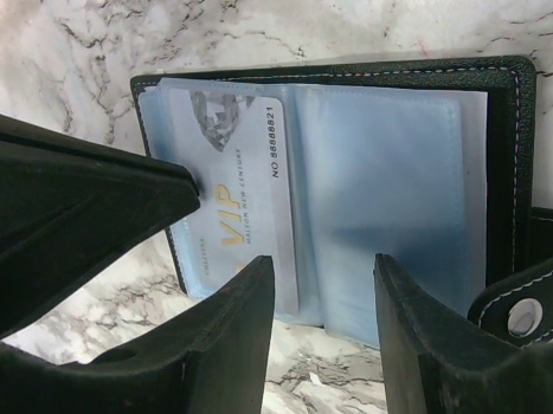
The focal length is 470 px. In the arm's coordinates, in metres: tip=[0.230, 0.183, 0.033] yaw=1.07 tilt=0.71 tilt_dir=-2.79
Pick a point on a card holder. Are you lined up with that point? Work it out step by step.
Card holder: at (540, 248)
Where the gripper would land if lowered straight down: (346, 246)
Error right in the picture ≈ 0.060 m
Error up in the picture ≈ 0.016 m
Picture right, in the arm's axes = (cos(yaw), sin(yaw)) = (cos(1.07), sin(1.07)) = (0.480, 0.877)
Picture up, in the arm's axes = (-sin(yaw), cos(yaw)) = (-0.877, 0.480)
Move = error right · picture right + error up · picture up = 0.060 · (0.480, 0.877) + 0.016 · (-0.877, 0.480) = (0.015, 0.060) m
New position = tip + move = (0.230, 0.183) + (0.015, 0.060) = (0.245, 0.243) m
Distance to move = √(0.015² + 0.060²) = 0.062 m
Lined up (within 0.02 m)? 0.062 ≥ 0.02, so no
